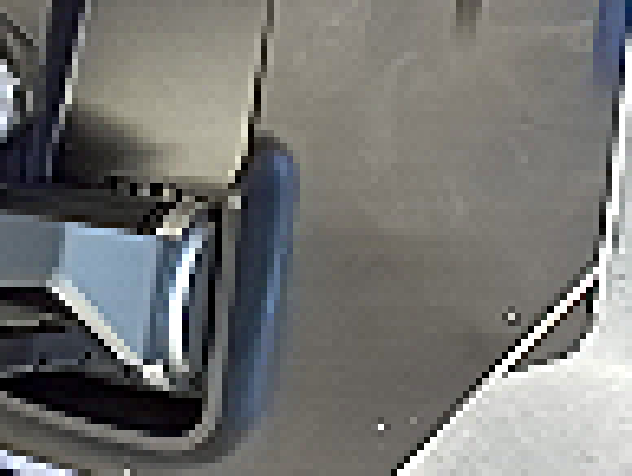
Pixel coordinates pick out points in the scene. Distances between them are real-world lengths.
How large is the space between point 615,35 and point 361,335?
23.1 cm

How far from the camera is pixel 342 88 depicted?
389 millimetres

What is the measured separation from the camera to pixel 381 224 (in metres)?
0.377

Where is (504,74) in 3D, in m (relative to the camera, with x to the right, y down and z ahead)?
(0.111, -0.098, 0.369)

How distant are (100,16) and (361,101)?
24.7 centimetres

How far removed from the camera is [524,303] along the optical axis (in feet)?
1.195

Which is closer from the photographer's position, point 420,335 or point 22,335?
point 22,335

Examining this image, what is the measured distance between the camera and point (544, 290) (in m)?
0.364

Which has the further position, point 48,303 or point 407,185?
point 407,185

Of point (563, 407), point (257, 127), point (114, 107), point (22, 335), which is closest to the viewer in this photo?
point (22, 335)

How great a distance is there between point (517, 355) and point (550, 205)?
3.52 inches

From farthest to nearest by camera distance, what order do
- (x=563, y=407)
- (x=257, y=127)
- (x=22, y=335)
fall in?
(x=563, y=407), (x=257, y=127), (x=22, y=335)

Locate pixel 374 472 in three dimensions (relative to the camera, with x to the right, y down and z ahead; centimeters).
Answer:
(3.5, 14.4, 37.2)

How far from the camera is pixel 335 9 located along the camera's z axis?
1.308ft

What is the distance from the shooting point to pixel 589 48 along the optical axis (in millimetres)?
369

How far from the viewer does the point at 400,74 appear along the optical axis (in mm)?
382

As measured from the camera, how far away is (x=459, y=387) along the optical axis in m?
0.366

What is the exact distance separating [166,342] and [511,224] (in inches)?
8.39

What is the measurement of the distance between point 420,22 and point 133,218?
8.61 inches

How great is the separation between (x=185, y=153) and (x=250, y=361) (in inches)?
6.65

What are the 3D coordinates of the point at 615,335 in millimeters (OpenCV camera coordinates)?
(296, 98, 639)

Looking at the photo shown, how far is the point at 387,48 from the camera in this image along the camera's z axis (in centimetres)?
38.6

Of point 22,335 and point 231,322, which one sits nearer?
point 22,335
